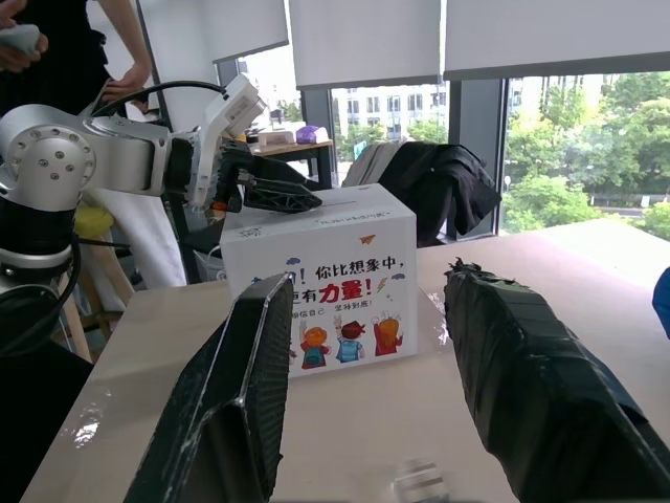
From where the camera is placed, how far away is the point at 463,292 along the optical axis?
0.088 metres

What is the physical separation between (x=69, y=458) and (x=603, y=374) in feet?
1.290

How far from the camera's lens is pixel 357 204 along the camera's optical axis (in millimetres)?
379

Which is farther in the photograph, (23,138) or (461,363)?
(23,138)

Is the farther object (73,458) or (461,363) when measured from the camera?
(73,458)

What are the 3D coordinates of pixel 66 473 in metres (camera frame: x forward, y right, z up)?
(0.317, -0.202, -0.171)

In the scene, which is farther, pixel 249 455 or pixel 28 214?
pixel 28 214

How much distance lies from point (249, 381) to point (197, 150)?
0.317m

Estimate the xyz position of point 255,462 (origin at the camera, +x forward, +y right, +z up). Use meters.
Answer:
(0.064, -0.011, -0.033)

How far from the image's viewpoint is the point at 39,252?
336 mm

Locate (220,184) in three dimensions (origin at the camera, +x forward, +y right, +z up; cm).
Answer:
(35.1, -9.1, 5.7)

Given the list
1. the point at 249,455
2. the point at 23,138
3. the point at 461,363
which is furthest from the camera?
the point at 23,138

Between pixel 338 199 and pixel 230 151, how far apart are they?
0.112 m

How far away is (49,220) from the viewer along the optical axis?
0.329 m

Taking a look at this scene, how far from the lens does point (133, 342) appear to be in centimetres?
47.2

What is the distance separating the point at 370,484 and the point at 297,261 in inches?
6.65

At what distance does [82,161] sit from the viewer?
0.317m

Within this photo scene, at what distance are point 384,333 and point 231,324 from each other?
1.002ft

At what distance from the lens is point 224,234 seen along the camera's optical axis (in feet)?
1.120

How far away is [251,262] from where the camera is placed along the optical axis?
0.335 metres

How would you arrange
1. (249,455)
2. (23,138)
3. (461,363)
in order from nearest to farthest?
(249,455)
(461,363)
(23,138)

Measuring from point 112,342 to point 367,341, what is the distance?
12.10 inches

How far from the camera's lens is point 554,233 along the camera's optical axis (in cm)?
63.1
